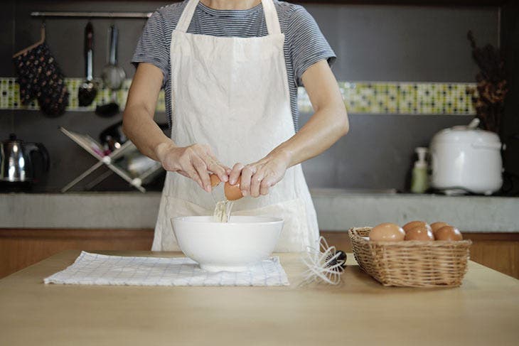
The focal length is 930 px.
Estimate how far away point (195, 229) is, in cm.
169.9
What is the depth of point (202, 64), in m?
2.339
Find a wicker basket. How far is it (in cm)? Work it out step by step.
Pixel: (410, 260)
Edge pixels: (353, 253), (466, 267)
Size in the image = sqrt((466 - 353)^2 + (267 - 253)^2) = 114 px
Actual size: about 19.8 cm
Depth = focal length * actual size / size in the image = 930 * 19.8 / 114 = 161.5 cm
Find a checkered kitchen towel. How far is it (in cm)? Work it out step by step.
Pixel: (161, 273)
Edge pixels: (43, 279), (284, 275)
Size in the image = sqrt((284 - 43)^2 + (279 - 275)^2) = 241 px
Actual size: about 44.1 cm
Depth = focal length * actual size / size in the image = 930 * 44.1 / 241 = 170.2 cm
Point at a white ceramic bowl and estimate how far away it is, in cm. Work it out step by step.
Pixel: (227, 241)
Edge pixels: (177, 241), (278, 238)
Size in the image = sqrt((278 - 177)^2 + (241 - 238)^2) = 101 px
Actual size: about 18.4 cm
Depth = focal length * actual size / size in the image = 930 * 18.4 / 101 = 169.4 cm
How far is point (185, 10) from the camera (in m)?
2.333
